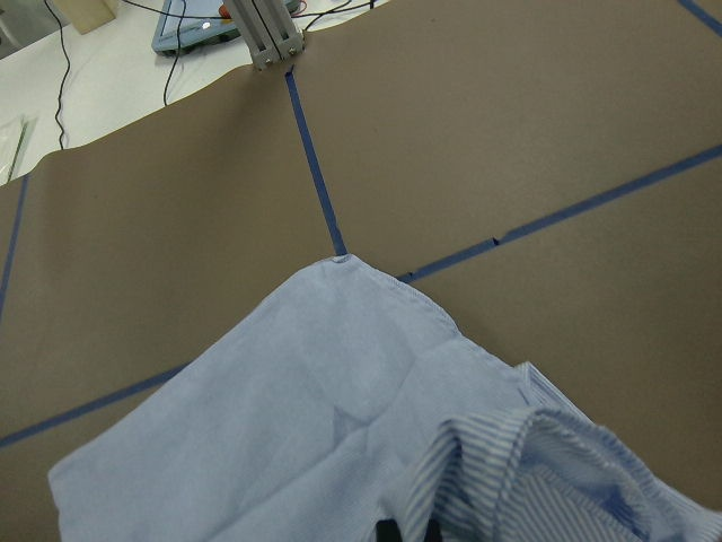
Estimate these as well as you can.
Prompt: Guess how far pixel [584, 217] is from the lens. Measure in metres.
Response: 0.414 m

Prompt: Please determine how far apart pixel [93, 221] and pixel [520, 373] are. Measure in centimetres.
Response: 51.9 cm

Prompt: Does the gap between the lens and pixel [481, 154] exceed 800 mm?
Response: no

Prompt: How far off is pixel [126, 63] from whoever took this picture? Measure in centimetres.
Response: 103.3 cm

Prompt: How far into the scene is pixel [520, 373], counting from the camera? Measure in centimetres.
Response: 36.0 cm

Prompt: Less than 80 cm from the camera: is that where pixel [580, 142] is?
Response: yes

